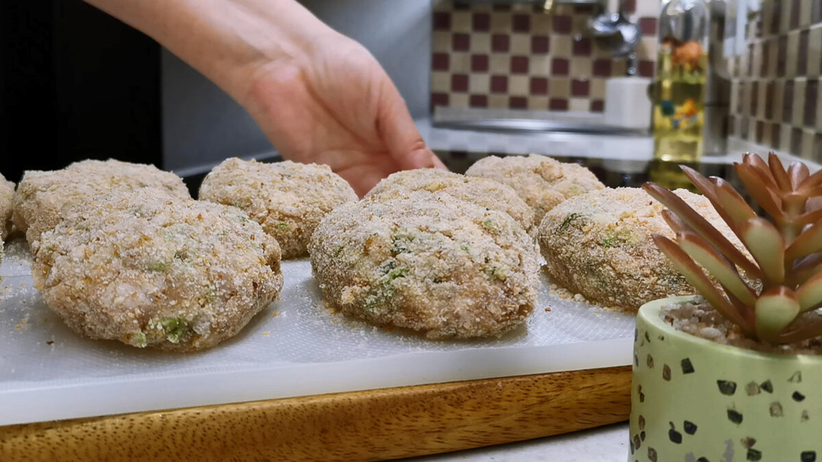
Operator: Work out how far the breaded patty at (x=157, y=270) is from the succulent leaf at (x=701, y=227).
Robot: Somewhere around 0.163 m.
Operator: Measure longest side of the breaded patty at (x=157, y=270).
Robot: I'd guess 0.077 m.
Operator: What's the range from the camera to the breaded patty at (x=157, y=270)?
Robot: That's 0.356 m.
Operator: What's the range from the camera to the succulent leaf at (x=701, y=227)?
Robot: Roughly 0.301 m.
